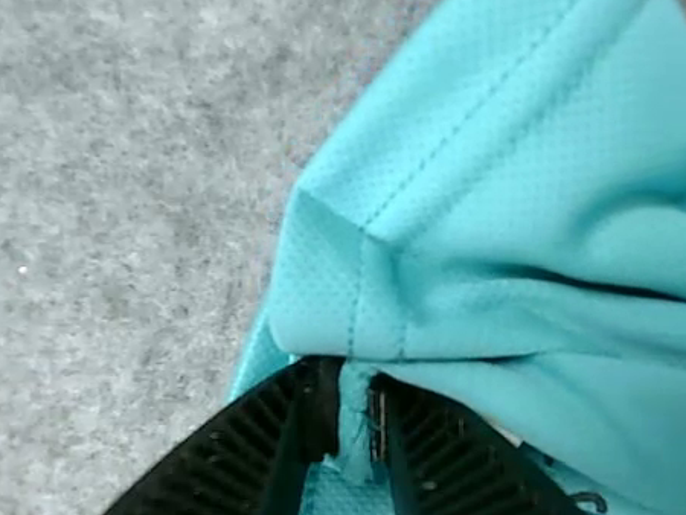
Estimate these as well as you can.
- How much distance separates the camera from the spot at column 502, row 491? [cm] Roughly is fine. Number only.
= 8
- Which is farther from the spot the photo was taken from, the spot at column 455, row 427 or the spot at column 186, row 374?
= spot at column 186, row 374
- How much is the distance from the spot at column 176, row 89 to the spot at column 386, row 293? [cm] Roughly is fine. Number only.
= 5
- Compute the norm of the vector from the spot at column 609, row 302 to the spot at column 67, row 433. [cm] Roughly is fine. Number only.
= 10
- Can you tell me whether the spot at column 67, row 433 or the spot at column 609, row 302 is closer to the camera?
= spot at column 609, row 302
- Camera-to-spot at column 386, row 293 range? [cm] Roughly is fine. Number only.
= 11
